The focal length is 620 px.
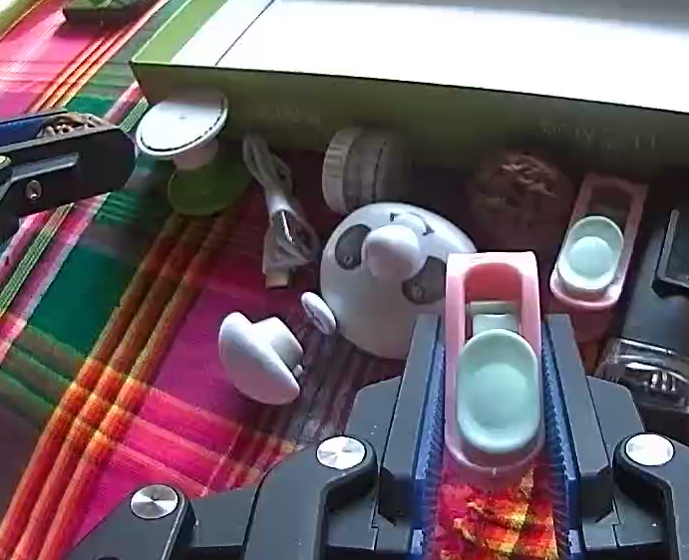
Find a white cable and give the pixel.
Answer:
(280, 213)

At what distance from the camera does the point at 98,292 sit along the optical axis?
20.3 centimetres

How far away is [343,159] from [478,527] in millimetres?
105

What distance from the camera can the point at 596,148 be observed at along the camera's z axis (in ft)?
0.52

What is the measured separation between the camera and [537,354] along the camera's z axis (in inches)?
4.20

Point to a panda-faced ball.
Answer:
[382, 279]

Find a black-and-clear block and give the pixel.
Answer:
(675,299)

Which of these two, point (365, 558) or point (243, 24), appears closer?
point (365, 558)

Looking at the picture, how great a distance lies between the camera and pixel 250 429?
0.16 m

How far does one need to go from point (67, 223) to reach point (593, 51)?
219 mm

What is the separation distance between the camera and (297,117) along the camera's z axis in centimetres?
19.8

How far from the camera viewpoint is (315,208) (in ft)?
0.66

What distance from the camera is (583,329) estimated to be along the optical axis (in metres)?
0.15

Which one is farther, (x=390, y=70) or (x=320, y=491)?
(x=390, y=70)

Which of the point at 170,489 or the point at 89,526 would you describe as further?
the point at 89,526

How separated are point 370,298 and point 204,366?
5.5cm

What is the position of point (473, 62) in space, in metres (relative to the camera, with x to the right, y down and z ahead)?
(0.048, -0.084, 0.222)

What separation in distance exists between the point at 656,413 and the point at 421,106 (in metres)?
0.11

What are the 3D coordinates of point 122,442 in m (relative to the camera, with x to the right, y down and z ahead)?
(-0.066, 0.048, 0.166)

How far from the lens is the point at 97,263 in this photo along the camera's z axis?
0.21 metres
